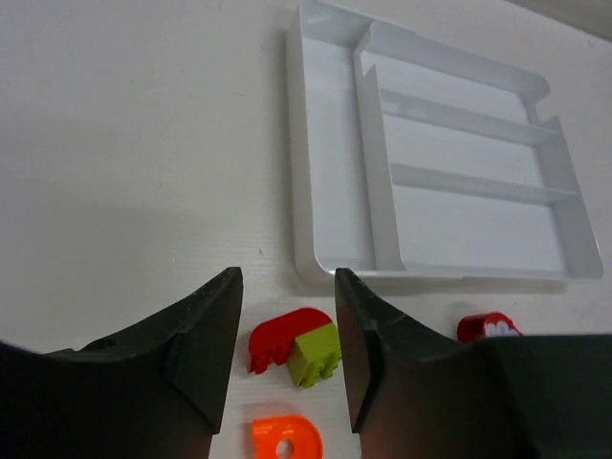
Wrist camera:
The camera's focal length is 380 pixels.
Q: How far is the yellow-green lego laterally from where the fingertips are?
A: 1.1 cm right
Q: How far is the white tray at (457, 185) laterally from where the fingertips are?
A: 15.9 cm right
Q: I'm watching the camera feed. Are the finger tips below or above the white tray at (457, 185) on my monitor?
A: below
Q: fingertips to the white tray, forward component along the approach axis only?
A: roughly 19.6 cm
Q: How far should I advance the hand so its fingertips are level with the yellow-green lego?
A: roughly 1.0 cm
